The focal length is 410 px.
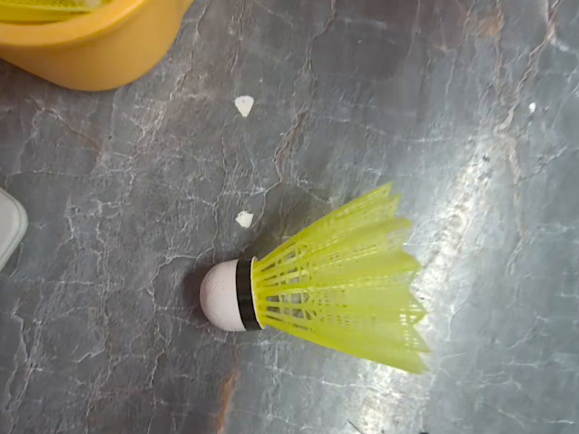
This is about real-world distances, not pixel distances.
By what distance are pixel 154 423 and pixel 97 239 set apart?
0.078m

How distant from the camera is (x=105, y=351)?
16.5 centimetres

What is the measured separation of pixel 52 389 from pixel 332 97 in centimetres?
17.2

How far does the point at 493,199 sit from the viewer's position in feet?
0.663

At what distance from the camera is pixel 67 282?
165mm

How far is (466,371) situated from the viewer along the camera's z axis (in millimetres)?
191

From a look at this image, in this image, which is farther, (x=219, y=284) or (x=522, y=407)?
(x=522, y=407)

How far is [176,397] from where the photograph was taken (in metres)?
0.168

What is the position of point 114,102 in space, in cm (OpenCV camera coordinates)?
(-8.0, -4.9, 17.7)

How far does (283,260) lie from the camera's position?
0.159 metres

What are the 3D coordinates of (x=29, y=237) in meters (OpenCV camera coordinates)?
(-0.114, 0.008, 0.164)

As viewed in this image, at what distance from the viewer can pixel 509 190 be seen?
8.02 inches

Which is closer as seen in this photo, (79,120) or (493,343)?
(79,120)

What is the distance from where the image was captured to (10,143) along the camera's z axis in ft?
0.547

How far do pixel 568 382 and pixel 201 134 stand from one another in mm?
186

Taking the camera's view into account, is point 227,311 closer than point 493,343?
Yes

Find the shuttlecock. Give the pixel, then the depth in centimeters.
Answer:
(331, 281), 14.6 centimeters
